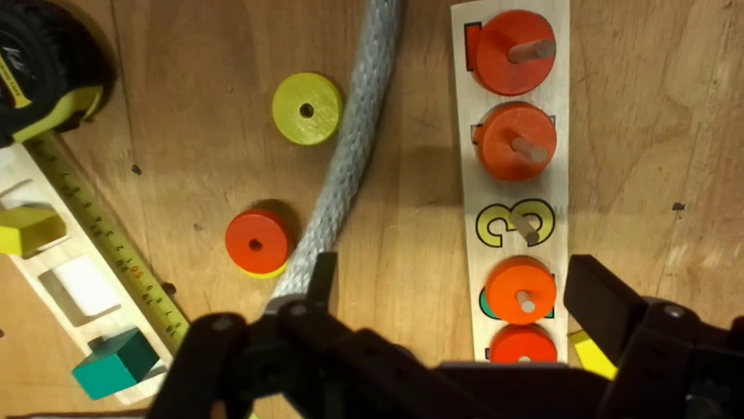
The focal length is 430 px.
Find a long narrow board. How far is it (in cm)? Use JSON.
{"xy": [536, 196], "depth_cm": 22.3}
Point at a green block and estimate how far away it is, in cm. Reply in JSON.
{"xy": [114, 367], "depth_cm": 25.1}
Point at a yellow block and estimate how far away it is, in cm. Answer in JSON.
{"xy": [32, 226], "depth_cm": 23.5}
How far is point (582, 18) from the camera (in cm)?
20.7
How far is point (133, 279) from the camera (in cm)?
25.9
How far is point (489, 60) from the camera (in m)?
0.196
